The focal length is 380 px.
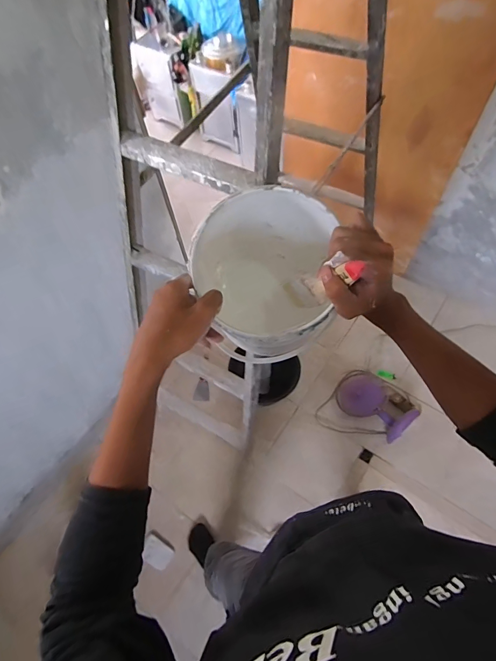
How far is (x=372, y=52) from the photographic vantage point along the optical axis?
0.801 meters

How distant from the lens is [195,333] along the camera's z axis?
383 millimetres

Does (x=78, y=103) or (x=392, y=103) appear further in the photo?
(x=392, y=103)

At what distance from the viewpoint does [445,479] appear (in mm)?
1298

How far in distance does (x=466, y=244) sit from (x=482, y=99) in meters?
0.530

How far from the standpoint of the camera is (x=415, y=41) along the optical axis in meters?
1.071

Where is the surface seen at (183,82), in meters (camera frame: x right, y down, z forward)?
(-0.363, -1.391, 2.111)

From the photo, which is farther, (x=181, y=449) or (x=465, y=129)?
(x=181, y=449)

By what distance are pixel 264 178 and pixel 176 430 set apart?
109.5cm

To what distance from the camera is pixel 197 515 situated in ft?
4.382

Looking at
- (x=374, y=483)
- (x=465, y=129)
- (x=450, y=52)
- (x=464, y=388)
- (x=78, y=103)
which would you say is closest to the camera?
(x=464, y=388)

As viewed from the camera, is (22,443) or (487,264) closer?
(22,443)

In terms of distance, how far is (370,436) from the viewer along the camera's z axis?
141.2 centimetres

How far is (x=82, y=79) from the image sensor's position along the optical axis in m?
0.784

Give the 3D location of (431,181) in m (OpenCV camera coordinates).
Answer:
(0.657, -0.533, 1.351)

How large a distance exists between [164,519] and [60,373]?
65.3cm

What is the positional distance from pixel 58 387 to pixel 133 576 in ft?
3.162

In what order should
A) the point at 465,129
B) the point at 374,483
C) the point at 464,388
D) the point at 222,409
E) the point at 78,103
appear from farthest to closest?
the point at 222,409, the point at 374,483, the point at 465,129, the point at 78,103, the point at 464,388

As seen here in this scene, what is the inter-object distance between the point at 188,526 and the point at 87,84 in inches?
53.62

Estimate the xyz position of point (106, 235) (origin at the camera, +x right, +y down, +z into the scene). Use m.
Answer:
(-0.400, -0.270, 1.064)

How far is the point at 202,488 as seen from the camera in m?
1.388

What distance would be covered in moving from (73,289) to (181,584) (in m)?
1.034

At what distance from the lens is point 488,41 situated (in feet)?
3.301
